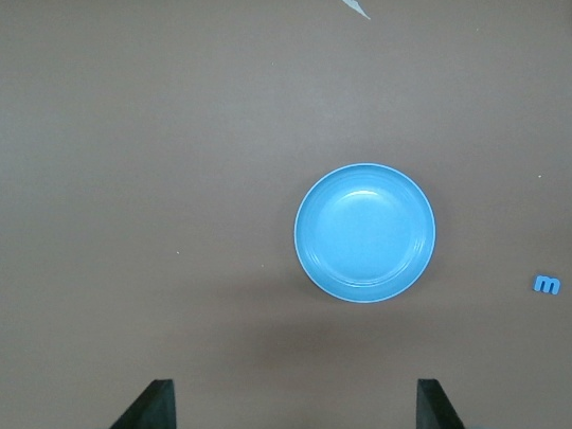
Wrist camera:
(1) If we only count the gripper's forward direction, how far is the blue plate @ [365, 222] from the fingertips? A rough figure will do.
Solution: Approx. 43 cm
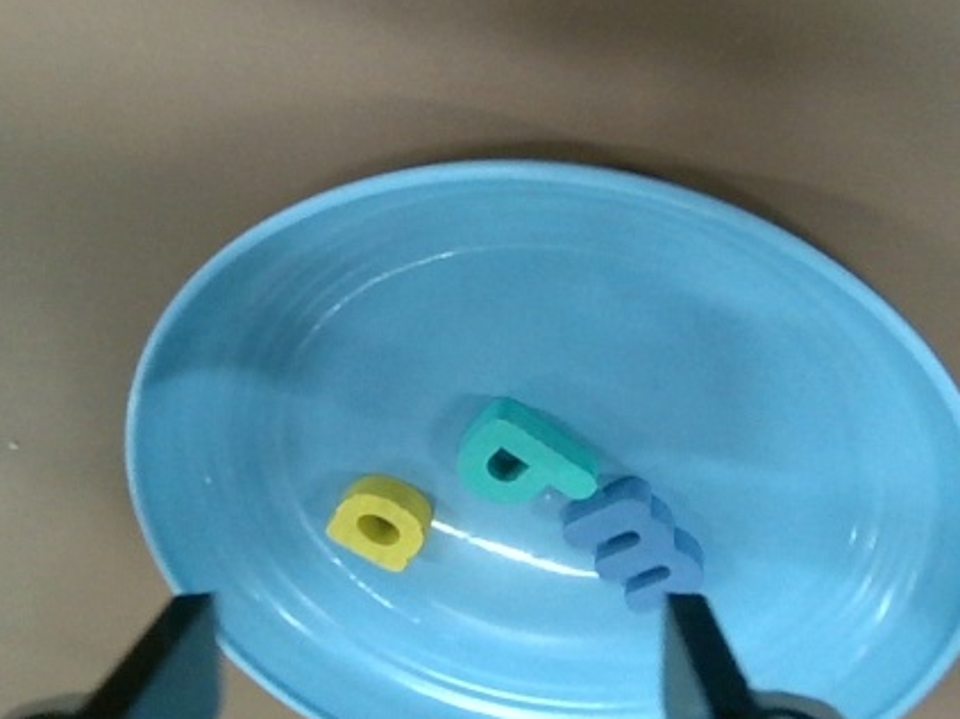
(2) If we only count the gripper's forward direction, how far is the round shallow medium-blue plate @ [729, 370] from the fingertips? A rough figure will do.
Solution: Approx. 3 cm
